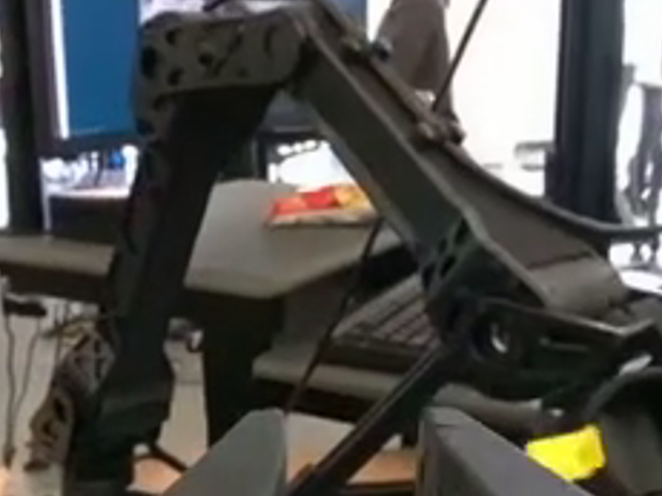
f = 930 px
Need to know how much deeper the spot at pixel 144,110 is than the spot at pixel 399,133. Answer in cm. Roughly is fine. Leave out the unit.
10
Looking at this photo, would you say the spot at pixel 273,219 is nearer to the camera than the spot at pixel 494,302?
no
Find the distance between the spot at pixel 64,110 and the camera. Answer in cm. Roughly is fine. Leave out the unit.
94
